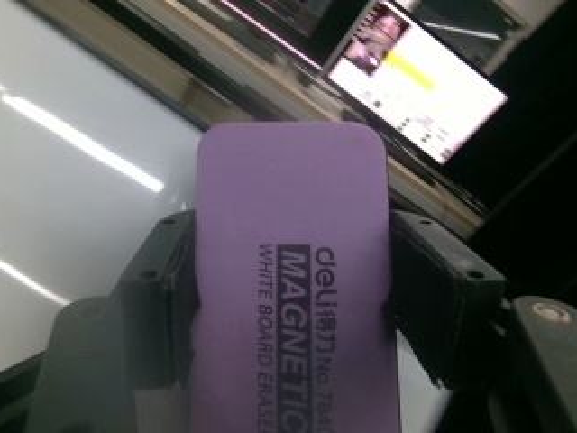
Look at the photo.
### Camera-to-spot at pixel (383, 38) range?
Maybe 1483 mm.

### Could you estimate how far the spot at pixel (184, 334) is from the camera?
Estimated at 77 mm.

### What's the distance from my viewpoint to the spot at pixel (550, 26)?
It's 1497 mm away.

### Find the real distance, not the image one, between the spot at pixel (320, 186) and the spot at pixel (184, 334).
42 mm

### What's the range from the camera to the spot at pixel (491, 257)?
Roughly 1154 mm.

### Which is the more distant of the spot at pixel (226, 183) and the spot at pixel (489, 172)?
The spot at pixel (489, 172) lies farther out.

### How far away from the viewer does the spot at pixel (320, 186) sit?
Roughly 88 mm.

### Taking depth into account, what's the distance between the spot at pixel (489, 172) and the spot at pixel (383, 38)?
approx 735 mm

